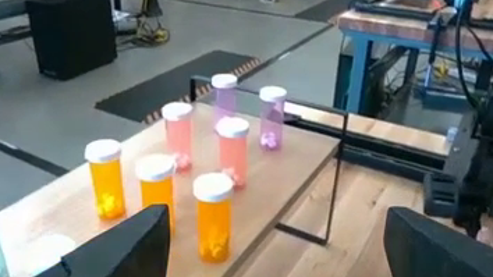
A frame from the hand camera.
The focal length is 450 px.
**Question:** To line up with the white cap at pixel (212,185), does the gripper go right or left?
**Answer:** left

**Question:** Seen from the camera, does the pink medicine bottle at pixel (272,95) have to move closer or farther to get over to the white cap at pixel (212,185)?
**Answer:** closer

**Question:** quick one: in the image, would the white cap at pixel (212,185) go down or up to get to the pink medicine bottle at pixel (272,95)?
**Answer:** up

